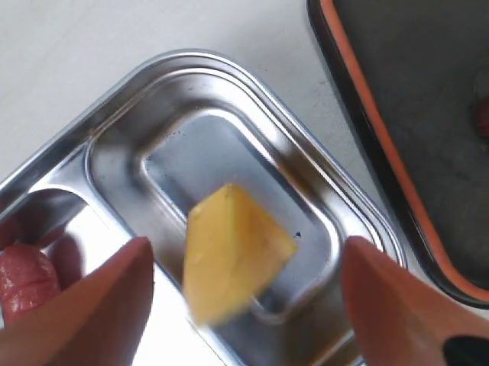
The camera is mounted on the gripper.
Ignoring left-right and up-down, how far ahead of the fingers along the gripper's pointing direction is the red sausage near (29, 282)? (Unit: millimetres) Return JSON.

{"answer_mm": 56}

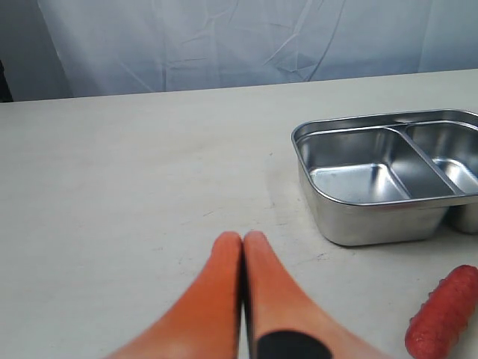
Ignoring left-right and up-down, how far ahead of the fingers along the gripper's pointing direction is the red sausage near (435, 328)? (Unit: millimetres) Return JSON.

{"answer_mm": 91}

